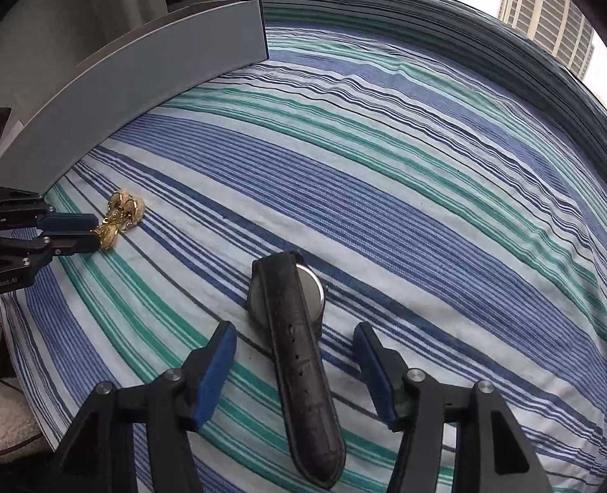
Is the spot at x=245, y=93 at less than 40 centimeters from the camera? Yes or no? yes
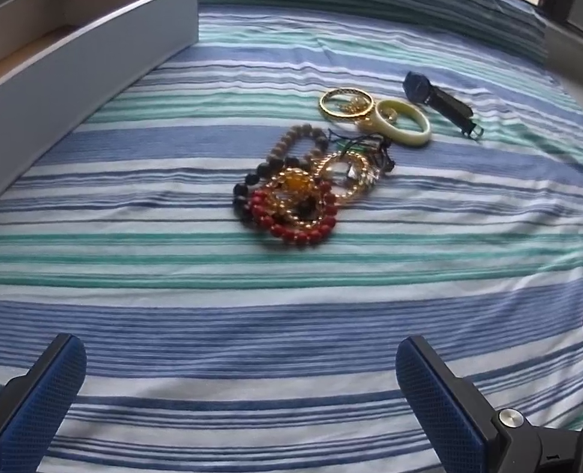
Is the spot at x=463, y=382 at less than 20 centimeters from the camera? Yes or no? yes
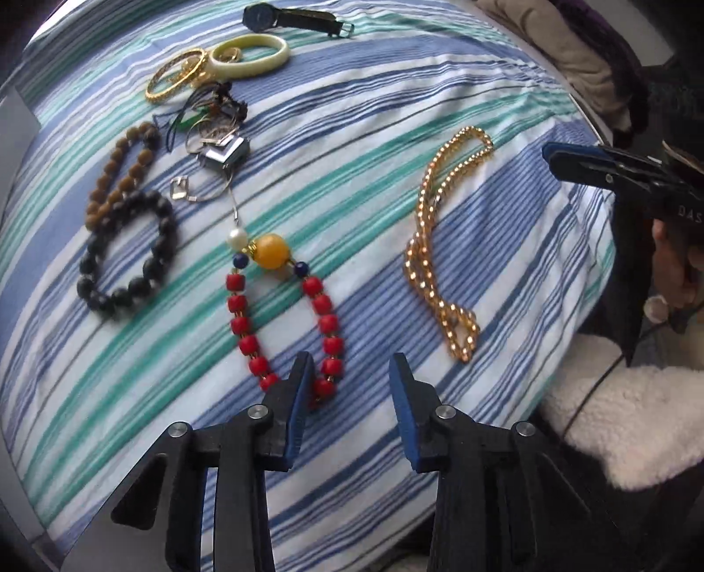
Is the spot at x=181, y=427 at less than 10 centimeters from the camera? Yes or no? yes
